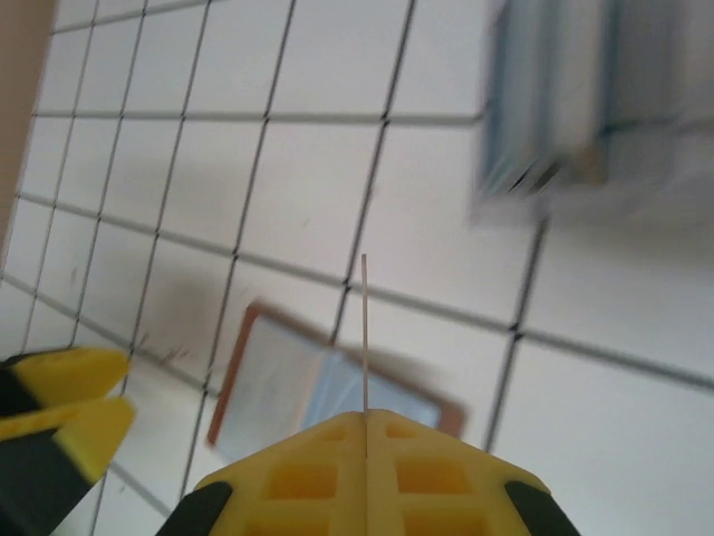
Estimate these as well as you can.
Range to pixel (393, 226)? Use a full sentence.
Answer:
The distance between the lens and pixel (393, 226) is 24.8 cm.
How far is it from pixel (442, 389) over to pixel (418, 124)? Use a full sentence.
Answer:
The real-world distance between pixel (442, 389) and pixel (418, 124) is approximately 14.4 cm.
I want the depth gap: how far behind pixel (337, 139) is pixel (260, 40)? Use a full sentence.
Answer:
The range offset of pixel (260, 40) beyond pixel (337, 139) is 4.9 cm.
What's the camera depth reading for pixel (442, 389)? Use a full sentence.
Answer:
Pixel (442, 389) appears at a camera distance of 22.4 cm.
